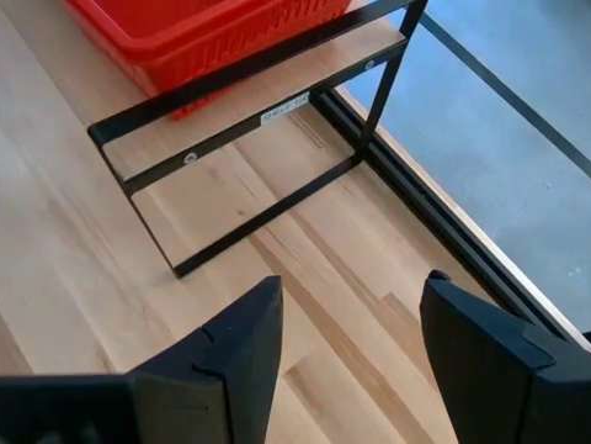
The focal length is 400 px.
[request] Starting from the current fingertip position, how should the arm move in the gripper frame to reach the red basket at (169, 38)?
[reply] To bring the fingertips to the red basket, the gripper must move 6.7 centimeters left, 6.8 centimeters up and 6.9 centimeters forward.
